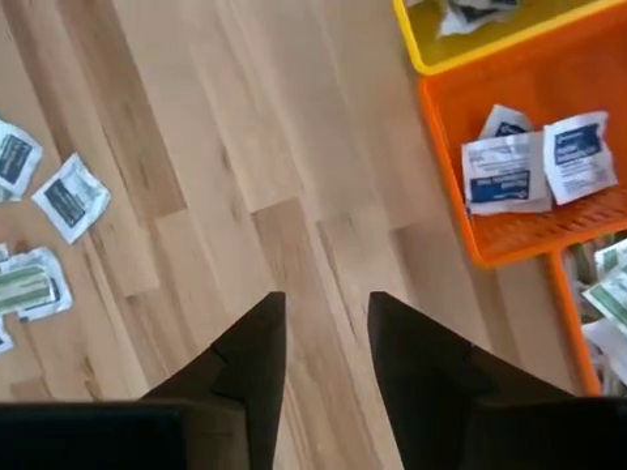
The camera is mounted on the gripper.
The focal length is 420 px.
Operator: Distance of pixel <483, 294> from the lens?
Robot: 30.0 cm
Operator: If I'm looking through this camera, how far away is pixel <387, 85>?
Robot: 28.8 cm
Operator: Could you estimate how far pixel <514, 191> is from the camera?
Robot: 27.4 cm
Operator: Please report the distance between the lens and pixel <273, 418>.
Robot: 8.2 cm
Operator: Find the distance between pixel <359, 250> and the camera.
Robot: 30.6 cm
